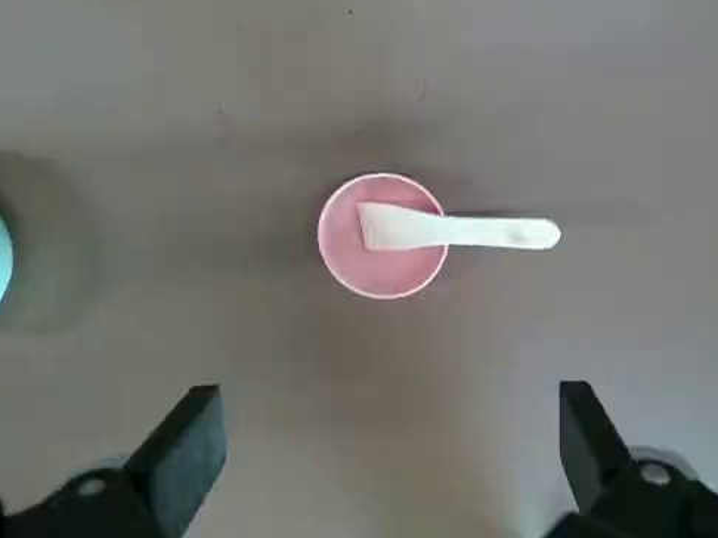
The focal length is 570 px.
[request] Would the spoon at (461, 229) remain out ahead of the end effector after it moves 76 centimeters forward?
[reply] Nope
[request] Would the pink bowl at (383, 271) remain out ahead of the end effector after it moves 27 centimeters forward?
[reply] Yep
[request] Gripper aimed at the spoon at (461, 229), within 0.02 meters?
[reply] Nope
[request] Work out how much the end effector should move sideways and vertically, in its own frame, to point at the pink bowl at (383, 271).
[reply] Left 36 millimeters / down 74 millimeters
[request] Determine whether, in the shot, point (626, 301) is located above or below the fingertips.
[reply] Above
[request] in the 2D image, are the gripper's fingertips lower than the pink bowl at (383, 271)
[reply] Yep
